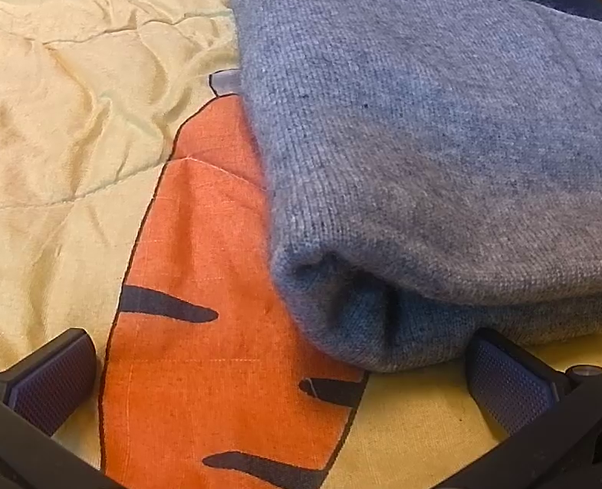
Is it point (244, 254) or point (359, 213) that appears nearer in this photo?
point (359, 213)

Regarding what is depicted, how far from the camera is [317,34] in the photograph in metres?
0.178

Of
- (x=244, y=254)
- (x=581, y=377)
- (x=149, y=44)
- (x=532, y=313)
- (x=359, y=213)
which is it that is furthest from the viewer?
(x=149, y=44)

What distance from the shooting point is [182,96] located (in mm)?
234

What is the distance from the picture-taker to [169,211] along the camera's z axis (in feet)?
0.606

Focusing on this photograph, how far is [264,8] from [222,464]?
162 mm

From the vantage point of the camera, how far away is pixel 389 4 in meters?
0.218

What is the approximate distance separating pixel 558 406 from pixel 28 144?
20.5 cm

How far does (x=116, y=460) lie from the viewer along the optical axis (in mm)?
124

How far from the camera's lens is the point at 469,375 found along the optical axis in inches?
5.52

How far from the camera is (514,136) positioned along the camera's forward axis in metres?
0.171

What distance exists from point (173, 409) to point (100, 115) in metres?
0.140

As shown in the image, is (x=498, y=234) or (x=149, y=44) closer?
(x=498, y=234)

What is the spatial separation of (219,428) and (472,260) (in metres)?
0.074

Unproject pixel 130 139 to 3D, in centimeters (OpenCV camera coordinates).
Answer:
(-6.6, -4.0, 21.3)

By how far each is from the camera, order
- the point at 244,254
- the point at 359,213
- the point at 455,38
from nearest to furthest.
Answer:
the point at 359,213
the point at 244,254
the point at 455,38

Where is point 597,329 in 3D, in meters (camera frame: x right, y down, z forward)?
(0.086, 0.026, 0.150)

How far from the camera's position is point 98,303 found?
0.157m

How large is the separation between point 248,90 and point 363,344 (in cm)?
8.6

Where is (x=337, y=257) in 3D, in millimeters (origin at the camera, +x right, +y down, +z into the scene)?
(8, 3, 121)

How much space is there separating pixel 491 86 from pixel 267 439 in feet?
0.435

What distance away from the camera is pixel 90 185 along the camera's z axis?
19.3cm
